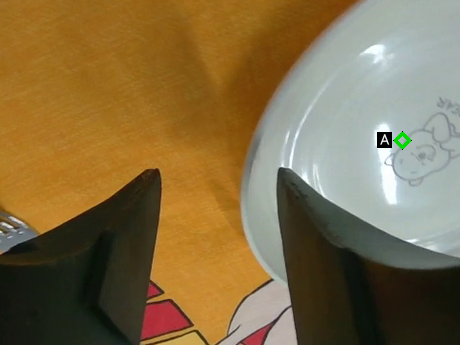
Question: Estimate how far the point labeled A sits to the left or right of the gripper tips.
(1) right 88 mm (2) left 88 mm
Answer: 1

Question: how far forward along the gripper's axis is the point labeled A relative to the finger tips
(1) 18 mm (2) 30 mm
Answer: 2

